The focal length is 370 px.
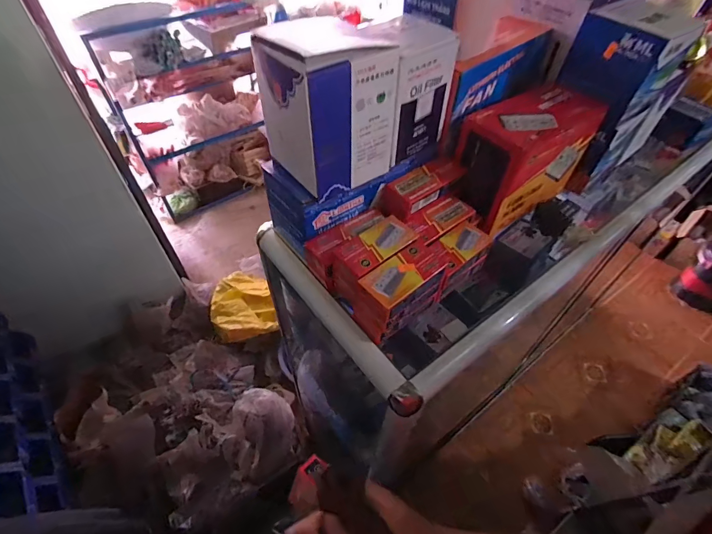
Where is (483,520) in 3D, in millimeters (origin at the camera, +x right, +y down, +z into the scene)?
(518, 1032, 1495)

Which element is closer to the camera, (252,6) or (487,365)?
(487,365)

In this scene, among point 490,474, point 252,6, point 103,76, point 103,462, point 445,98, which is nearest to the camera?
point 445,98

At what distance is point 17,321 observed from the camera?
1336 mm

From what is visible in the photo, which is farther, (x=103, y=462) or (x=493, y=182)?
(x=103, y=462)

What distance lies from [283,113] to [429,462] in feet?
5.35

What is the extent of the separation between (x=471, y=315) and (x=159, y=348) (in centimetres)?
151.0

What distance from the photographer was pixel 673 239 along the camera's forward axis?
2139mm

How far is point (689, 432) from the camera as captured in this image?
1331mm

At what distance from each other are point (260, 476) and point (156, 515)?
0.38m

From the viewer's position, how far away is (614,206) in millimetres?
1345

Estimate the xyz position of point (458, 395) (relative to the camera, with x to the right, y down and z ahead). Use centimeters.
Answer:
(44.5, 55.4, 159.1)

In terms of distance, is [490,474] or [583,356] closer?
[490,474]

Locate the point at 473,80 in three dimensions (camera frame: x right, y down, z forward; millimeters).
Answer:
(170, -272, 535)

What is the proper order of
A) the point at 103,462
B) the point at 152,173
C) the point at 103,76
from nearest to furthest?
1. the point at 103,462
2. the point at 103,76
3. the point at 152,173

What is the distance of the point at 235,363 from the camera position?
155.7 centimetres

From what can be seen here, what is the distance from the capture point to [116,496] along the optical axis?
1266mm

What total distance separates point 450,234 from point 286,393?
1.16 m

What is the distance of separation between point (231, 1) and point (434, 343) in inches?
82.60

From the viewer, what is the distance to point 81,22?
162.2cm

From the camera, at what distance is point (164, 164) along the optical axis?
215.0cm

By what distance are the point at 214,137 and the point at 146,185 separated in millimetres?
627

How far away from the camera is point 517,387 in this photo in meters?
1.73
